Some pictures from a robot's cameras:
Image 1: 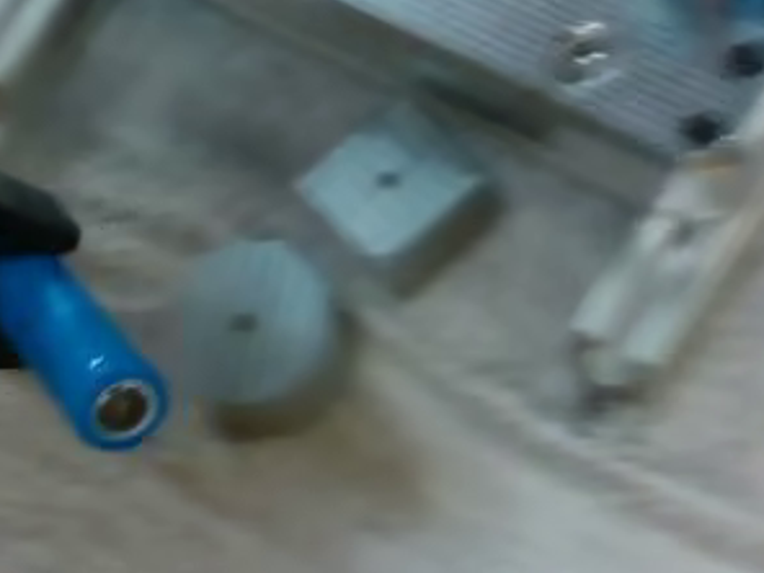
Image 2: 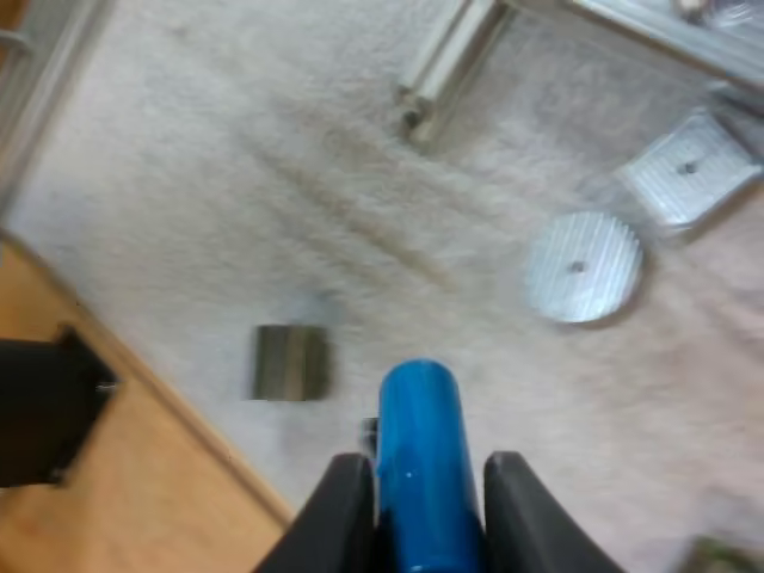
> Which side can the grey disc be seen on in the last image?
right
